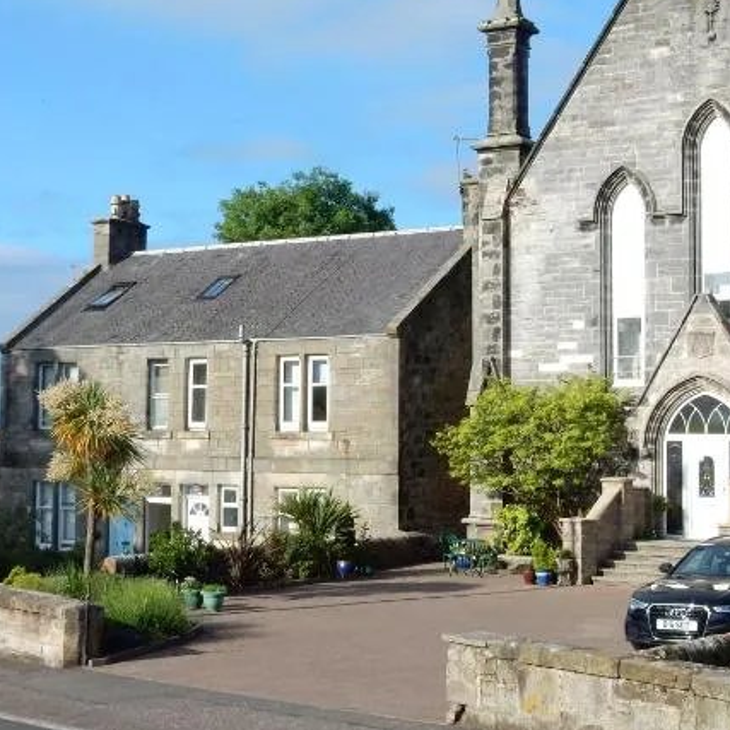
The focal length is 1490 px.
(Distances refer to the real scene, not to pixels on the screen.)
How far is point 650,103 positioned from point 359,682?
1804cm

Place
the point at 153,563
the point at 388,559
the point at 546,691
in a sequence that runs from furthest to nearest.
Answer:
1. the point at 388,559
2. the point at 153,563
3. the point at 546,691

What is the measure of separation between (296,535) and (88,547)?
6.81 metres

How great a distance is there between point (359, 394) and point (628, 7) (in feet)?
35.5

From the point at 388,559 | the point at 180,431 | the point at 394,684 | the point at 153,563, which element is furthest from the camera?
the point at 180,431

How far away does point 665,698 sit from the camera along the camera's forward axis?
1289 cm

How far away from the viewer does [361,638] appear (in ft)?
70.9

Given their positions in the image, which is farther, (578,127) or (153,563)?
(578,127)

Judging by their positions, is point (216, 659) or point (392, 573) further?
point (392, 573)

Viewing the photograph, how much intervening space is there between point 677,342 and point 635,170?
13.3ft

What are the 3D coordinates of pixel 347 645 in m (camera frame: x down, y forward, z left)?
(3.91, 20.91, 0.24)

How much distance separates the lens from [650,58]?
32008 millimetres

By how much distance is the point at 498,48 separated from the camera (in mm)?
34324

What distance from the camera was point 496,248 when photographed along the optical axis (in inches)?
1332

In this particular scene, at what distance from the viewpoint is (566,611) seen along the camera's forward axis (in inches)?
962

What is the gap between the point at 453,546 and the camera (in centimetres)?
3140

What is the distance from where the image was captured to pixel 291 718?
15390mm

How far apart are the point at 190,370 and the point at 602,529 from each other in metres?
13.6

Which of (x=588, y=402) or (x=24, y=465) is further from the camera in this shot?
(x=24, y=465)

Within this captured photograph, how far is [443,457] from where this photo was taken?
36.4m

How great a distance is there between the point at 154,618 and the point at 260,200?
4293 centimetres

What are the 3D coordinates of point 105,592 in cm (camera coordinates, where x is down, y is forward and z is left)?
(338, 2228, 387)

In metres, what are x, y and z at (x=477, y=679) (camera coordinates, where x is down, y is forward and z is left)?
(3.04, 14.50, -1.09)
